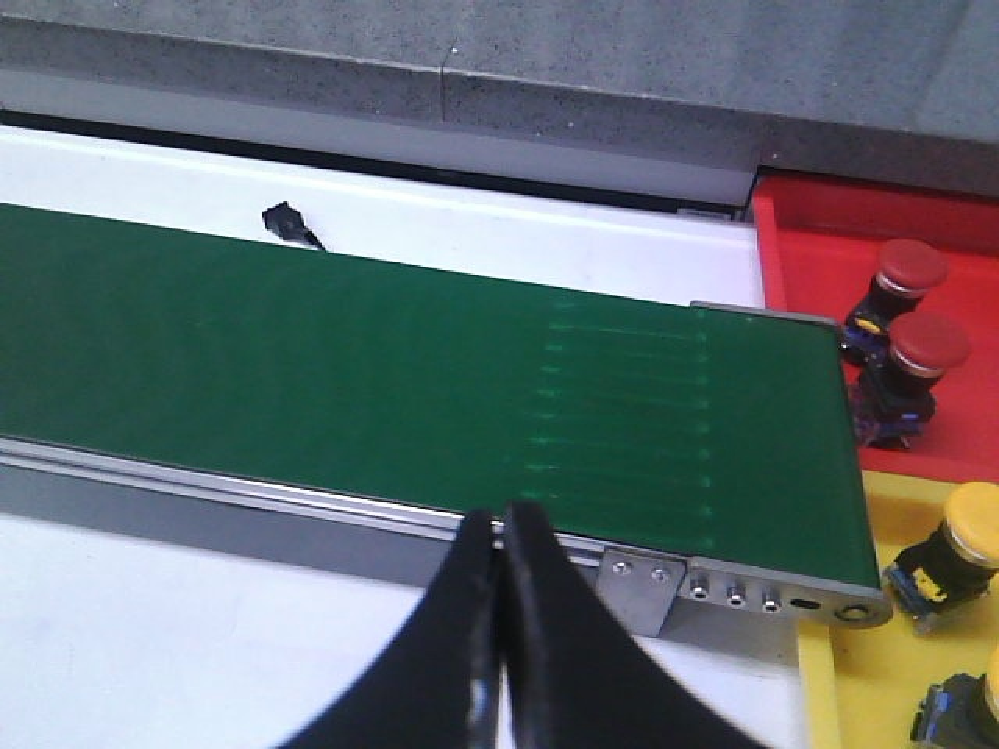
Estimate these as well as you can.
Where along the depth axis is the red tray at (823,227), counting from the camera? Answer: 0.555 meters.
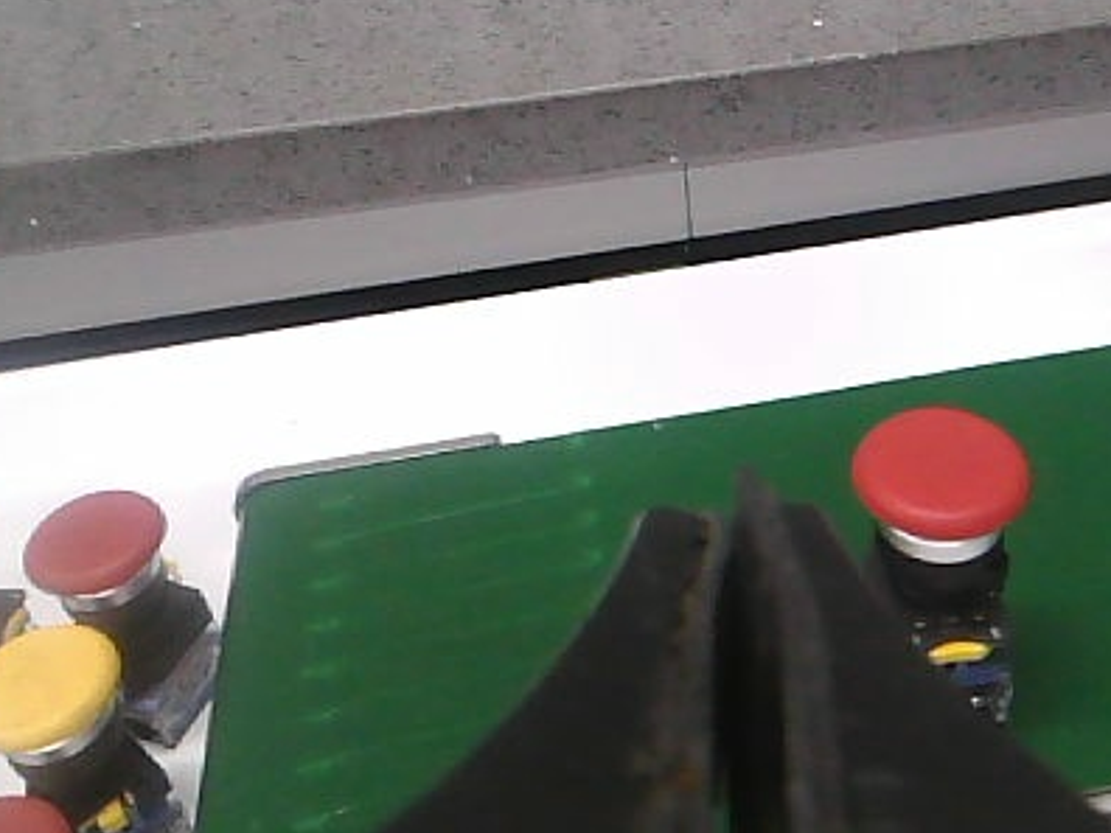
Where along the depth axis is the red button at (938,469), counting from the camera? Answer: 0.309 meters.
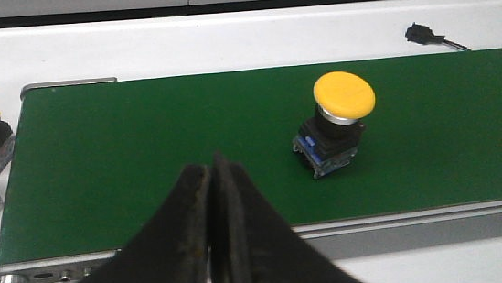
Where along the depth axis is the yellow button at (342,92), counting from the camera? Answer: 0.287 meters.
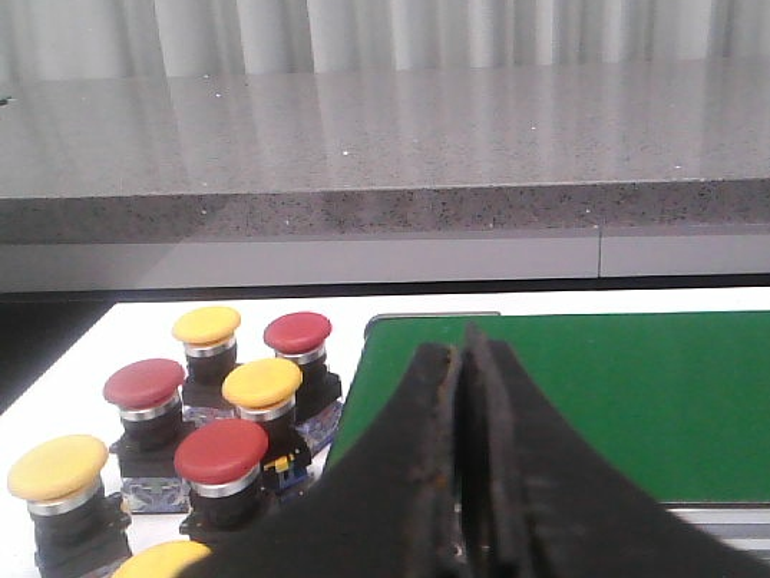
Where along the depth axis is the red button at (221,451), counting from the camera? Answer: 0.301 meters.
